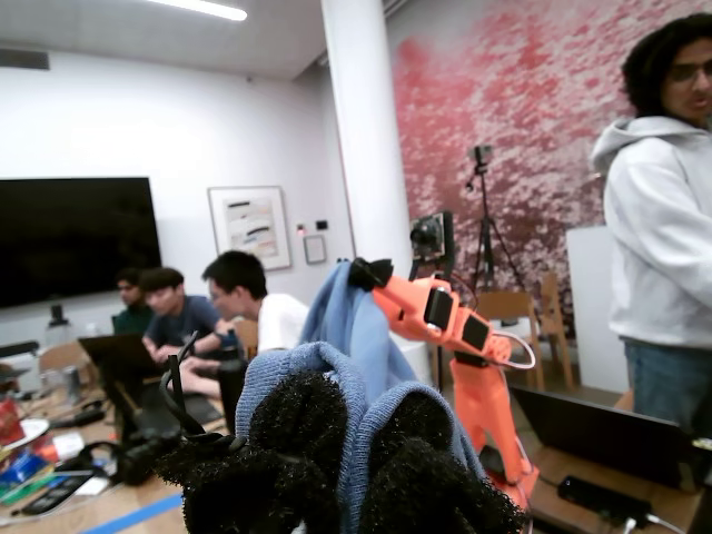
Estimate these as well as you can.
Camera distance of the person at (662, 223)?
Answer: The distance from the camera to the person at (662, 223) is 0.67 meters.
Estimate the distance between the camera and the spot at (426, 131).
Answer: From where the picture was taken, the spot at (426, 131) is about 2.35 meters away.
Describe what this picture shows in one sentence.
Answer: In a room with a pink floral wall mural, a robot arm and a fuzzy black gripper hold blue fabric above a cluttered table while several people sit or stand nearby.
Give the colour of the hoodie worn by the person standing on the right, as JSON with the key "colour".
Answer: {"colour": "light grey"}
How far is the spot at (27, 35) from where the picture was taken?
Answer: The spot at (27, 35) appears at a camera distance of 2.27 meters.
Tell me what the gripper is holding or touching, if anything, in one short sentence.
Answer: The gripper is holding a piece of blue fabric.
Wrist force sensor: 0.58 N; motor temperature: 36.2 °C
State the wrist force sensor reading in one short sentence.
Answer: The wrist force sensor reads 0.58 N.
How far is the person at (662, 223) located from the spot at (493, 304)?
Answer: The person at (662, 223) and the spot at (493, 304) sit about 1.04 meters from each other.
